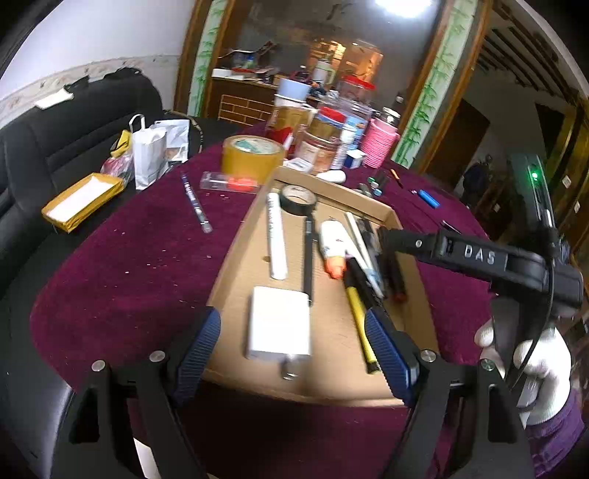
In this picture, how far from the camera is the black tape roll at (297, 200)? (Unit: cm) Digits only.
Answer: 31.8
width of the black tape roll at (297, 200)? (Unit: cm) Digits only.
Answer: 5.2
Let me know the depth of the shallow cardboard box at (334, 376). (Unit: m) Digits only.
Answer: 0.165
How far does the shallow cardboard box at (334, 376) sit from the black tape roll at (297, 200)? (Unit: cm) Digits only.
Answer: 23.4
